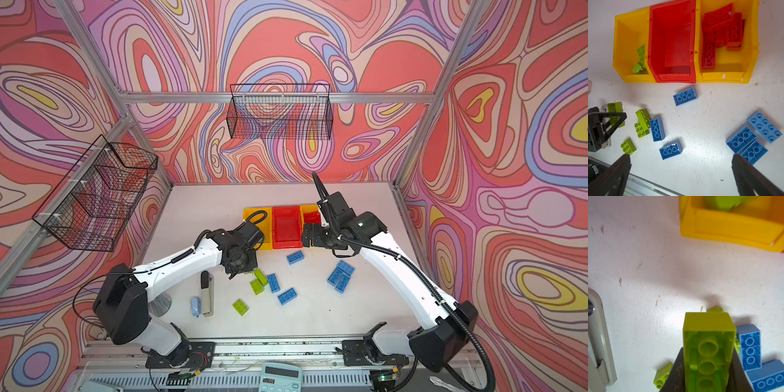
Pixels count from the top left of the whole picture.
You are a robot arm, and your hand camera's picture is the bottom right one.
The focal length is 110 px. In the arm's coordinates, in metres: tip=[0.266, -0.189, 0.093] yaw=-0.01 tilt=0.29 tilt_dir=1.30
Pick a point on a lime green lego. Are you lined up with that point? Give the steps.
Lime green lego: at (708, 325)
Where the gripper would land: (696, 355)
Error right in the picture ≈ 0.006 m
Error up in the picture ≈ 0.035 m
Picture right, in the arm's axes = (cos(yaw), sin(yaw)) = (cos(-0.01), sin(-0.01)) = (1.000, -0.010)
Picture up, in the arm's axes = (-sin(yaw), cos(yaw)) = (0.010, 1.000)
Move = error right × picture right + error up × picture up = 0.006 × (1.000, -0.010) + 0.035 × (0.010, 1.000) = (0.006, 0.035) m
Goal = tip + move = (0.266, -0.189) + (0.006, 0.035) = (0.272, -0.154) m
Distance to move = √(0.006² + 0.035²) = 0.036 m
Lined up (within 0.02 m)? 0.036 ≥ 0.02, so no
